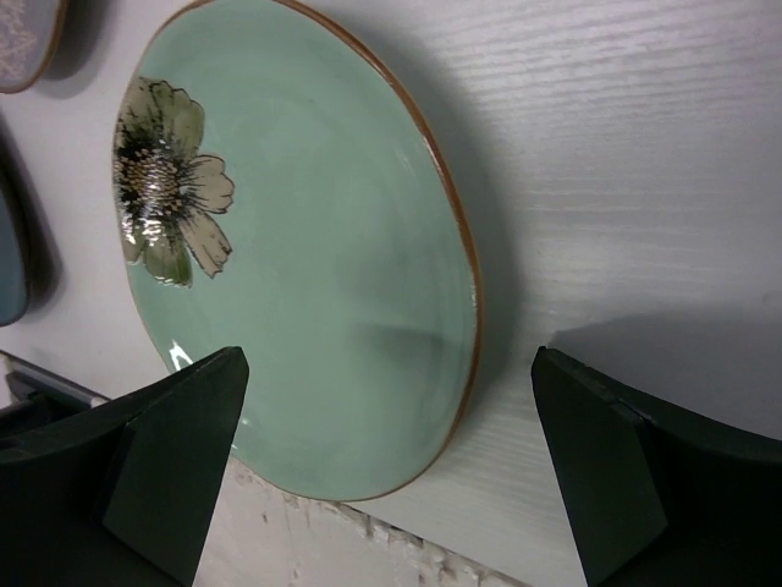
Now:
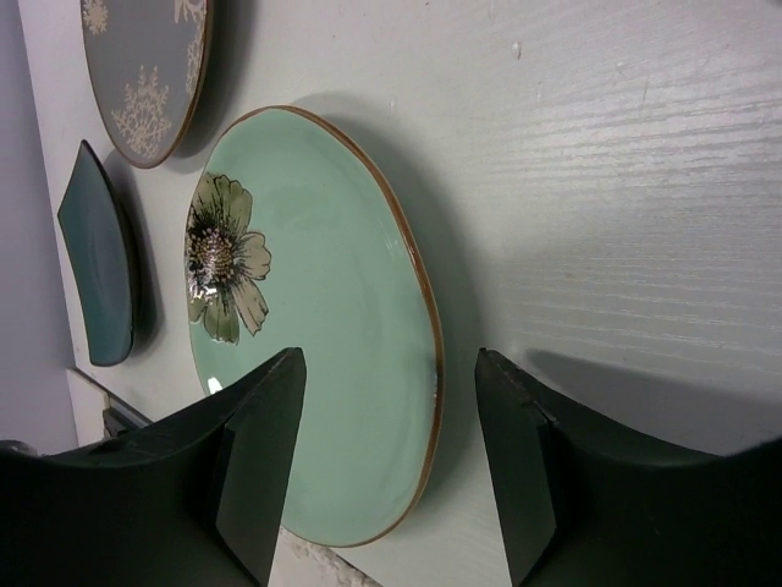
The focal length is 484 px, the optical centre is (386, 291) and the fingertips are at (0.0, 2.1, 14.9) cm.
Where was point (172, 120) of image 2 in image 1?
[37, 32]
